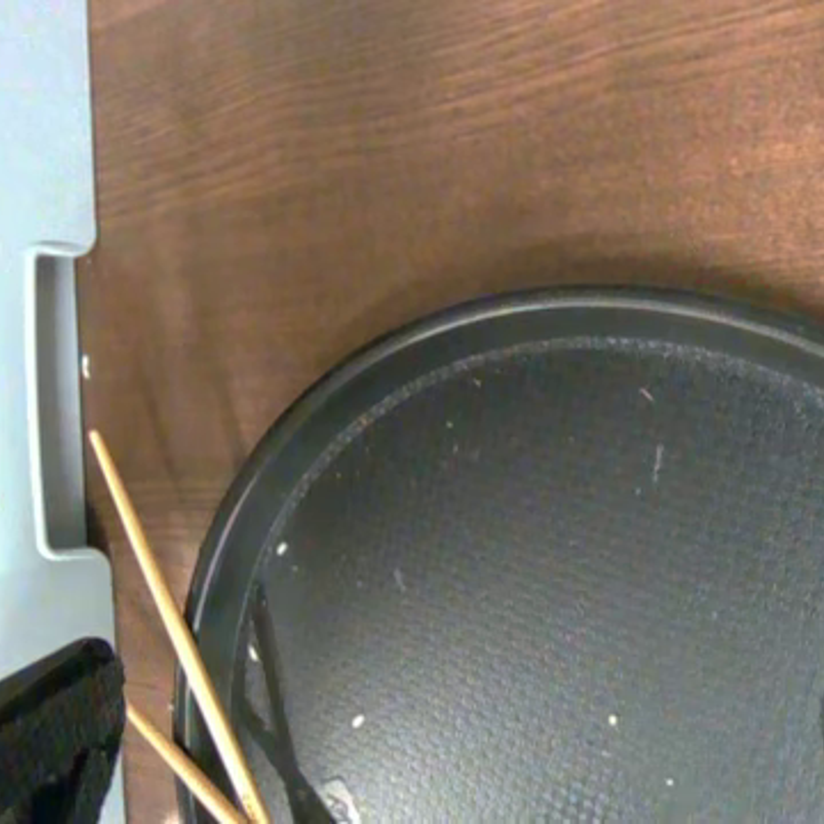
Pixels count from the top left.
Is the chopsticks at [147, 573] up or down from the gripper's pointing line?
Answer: down
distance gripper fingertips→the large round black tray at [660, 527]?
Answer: 15.5 centimetres
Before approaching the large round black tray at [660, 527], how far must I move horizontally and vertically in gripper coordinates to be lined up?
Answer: right 6.0 centimetres, then down 6.1 centimetres
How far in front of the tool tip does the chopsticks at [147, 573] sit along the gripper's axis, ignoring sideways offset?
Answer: 20.5 centimetres
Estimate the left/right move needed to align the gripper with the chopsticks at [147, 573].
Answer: left 14.9 centimetres
